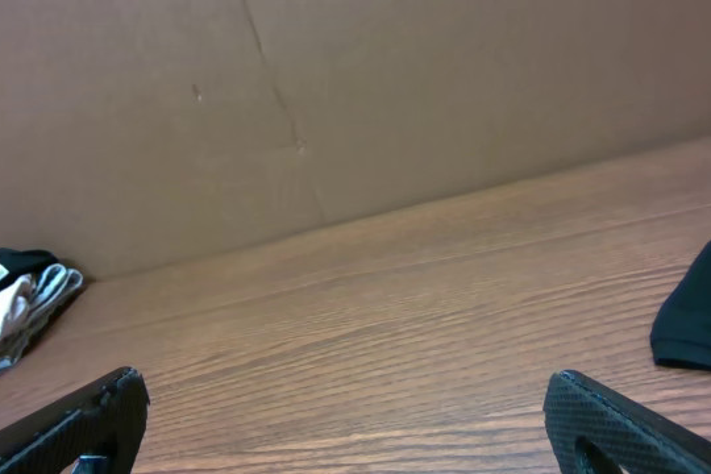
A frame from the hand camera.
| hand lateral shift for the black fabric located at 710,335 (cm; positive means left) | -24.5 |
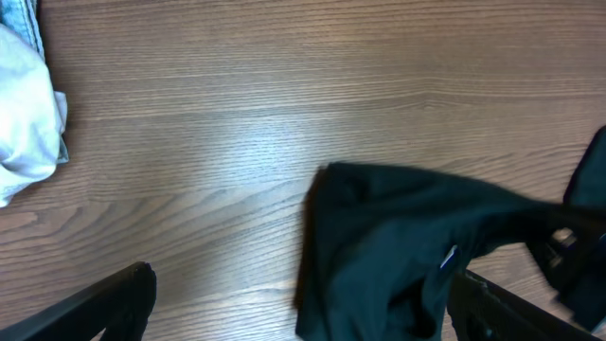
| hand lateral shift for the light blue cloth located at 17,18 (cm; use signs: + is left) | 25.9 |
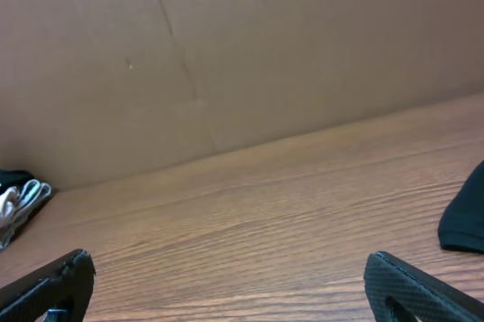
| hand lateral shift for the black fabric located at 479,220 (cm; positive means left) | -25.1 |
